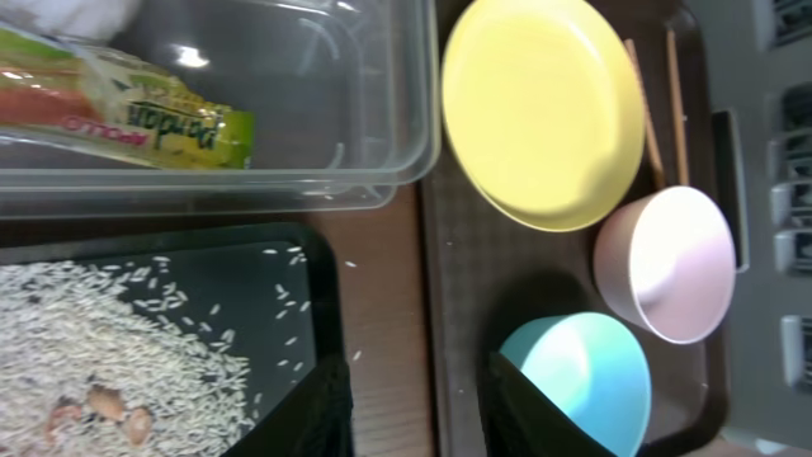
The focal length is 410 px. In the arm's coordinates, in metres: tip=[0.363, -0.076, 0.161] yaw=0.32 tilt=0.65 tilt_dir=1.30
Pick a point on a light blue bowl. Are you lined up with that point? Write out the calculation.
Light blue bowl: pixel (576, 353)
Where the gripper would land if lowered straight down: (299, 301)
Offset right in the image ≈ 0.208 m
Offset up in the image ≈ -0.045 m
Image right, in the arm's axes = (cos(yaw), sin(yaw)) = (cos(0.32), sin(0.32)) = (0.949, 0.315)
Image up, in the arm's axes = (-sin(yaw), cos(yaw)) = (-0.315, 0.949)
Move = offset right · image right + offset up · image up = 0.208 · (0.949, 0.315) + (-0.045) · (-0.315, 0.949) = (0.212, 0.023) m
Goal = tip + move = (0.363, -0.076) + (0.212, 0.023) = (0.575, -0.053) m
Distance to move = √(0.212² + 0.023²) = 0.213 m
Lined up (within 0.02 m)? 0.213 ≥ 0.02, so no
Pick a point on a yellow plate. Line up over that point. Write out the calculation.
Yellow plate: pixel (542, 97)
Where the gripper would land if lowered straight down: (299, 301)
Offset right in the image ≈ 0.180 m
Offset up in the image ≈ 0.154 m
Image right, in the arm's axes = (cos(yaw), sin(yaw)) = (cos(0.32), sin(0.32)) = (0.949, 0.315)
Image up, in the arm's axes = (-sin(yaw), cos(yaw)) = (-0.315, 0.949)
Move = offset right · image right + offset up · image up = 0.180 · (0.949, 0.315) + 0.154 · (-0.315, 0.949) = (0.122, 0.203) m
Goal = tip + move = (0.363, -0.076) + (0.122, 0.203) = (0.485, 0.127) m
Distance to move = √(0.122² + 0.203²) = 0.237 m
Lined up before moving (within 0.02 m)? 0.237 ≥ 0.02, so no
